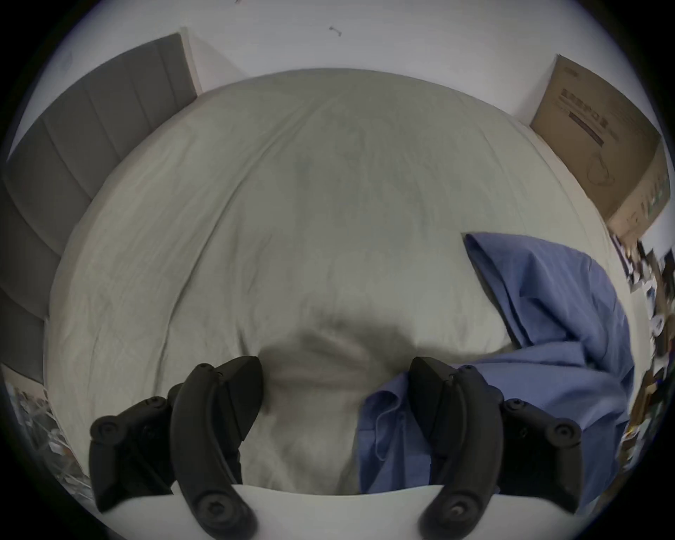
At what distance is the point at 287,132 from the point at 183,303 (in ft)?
0.697

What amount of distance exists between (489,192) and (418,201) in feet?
0.323

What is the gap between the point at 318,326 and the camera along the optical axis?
0.339ft

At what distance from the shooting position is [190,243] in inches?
5.01

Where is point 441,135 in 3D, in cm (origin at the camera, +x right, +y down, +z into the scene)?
(14.0, -18.4, 20.8)

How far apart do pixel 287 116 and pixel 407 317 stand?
11.50 inches

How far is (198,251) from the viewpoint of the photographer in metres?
0.124

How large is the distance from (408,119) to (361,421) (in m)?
0.344

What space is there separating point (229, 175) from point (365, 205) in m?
0.135

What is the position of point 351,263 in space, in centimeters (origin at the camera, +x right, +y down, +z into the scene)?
(0.8, -0.5, 12.0)

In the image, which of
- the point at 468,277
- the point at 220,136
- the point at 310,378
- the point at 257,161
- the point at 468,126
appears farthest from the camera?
the point at 468,126

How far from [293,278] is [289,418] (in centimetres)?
7.8

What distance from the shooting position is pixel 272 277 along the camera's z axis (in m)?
0.116

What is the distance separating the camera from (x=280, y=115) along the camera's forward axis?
0.746 ft

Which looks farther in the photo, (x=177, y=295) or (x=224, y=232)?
(x=224, y=232)

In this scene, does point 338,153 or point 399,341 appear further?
point 338,153

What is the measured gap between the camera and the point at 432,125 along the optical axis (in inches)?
8.80

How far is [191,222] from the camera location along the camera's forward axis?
0.448ft

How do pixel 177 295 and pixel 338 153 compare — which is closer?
pixel 177 295

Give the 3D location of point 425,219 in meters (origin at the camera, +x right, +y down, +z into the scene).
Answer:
(0.065, -0.038, 0.137)

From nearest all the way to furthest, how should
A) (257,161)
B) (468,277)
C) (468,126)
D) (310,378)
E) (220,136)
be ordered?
(310,378) < (468,277) < (257,161) < (220,136) < (468,126)

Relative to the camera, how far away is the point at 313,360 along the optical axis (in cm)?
9.5

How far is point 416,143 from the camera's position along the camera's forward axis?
7.48 inches
